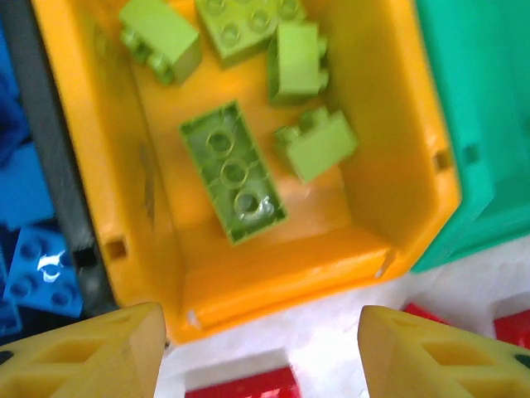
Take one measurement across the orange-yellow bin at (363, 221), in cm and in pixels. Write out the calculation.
Actual span: about 12.0 cm
Opposite edges: (82, 178), (431, 82)
Span in the image = sqrt((431 - 82)^2 + (178 - 82)^2) = 362 px
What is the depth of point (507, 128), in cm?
20.1
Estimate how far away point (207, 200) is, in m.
0.178
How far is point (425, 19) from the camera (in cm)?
11.1
